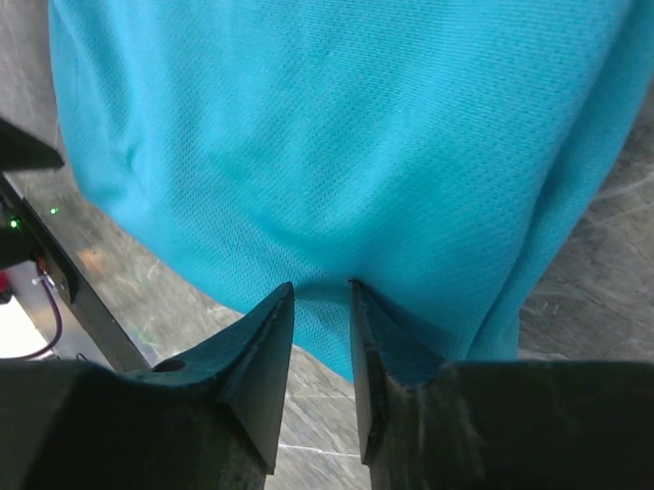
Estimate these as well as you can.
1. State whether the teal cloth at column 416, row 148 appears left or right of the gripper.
Right.
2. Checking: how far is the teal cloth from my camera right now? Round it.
0.10 m.
